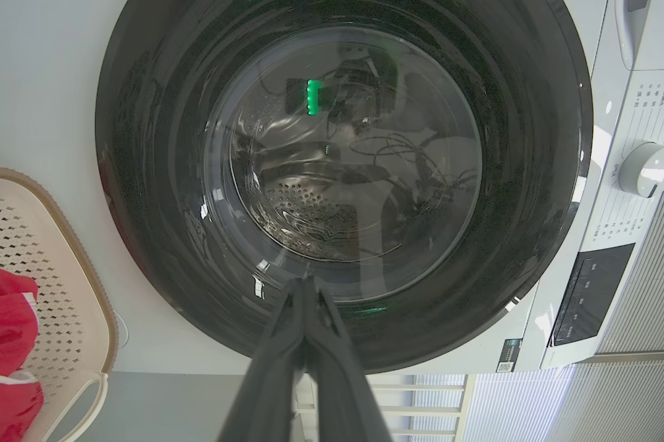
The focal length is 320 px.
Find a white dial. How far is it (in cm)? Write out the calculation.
Location: (653, 162)
Endpoints: (640, 195), (657, 143)
Apparent size = √((657 - 640)² + (195 - 143)²) = 55 px
Physical size ≈ 4.8 cm
Depth = focal length × physical size / apparent size = 320 × 4.8 / 55 = 27.9 cm
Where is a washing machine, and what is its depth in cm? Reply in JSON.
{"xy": [412, 150], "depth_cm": 32.6}
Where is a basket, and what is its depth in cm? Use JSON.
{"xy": [2, 205], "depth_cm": 33.7}
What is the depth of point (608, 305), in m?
0.368
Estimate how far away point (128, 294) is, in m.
0.427
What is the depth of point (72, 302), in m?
0.406
